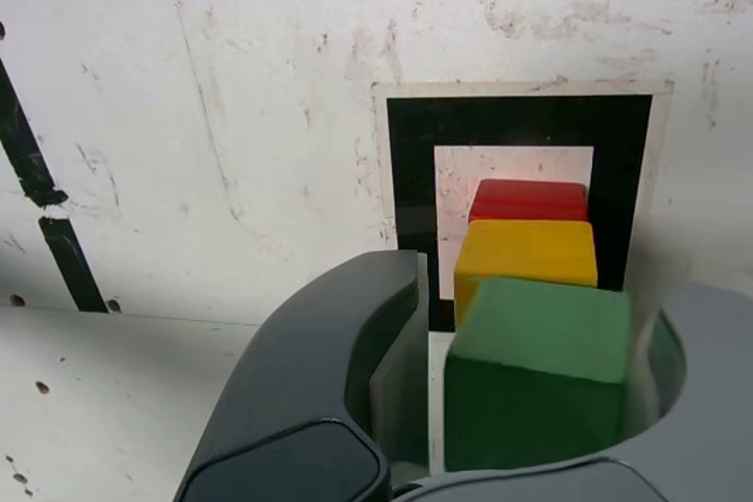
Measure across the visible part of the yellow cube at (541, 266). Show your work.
Actual size ≈ 4.1 cm
Edges: (454, 273), (595, 262)
Size in pixels = √((595 − 454)² + (273 − 262)²) = 141 px
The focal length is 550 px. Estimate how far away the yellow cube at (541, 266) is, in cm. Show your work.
Depth = focal length × actual size ÷ size in pixels = 550 × 4.1 ÷ 141 = 16.0 cm
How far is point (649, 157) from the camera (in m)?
0.20
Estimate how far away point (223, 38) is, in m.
0.21
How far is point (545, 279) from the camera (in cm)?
15.4
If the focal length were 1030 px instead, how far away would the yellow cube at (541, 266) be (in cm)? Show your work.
Depth = focal length × actual size ÷ size in pixels = 1030 × 4.1 ÷ 141 = 30.0 cm
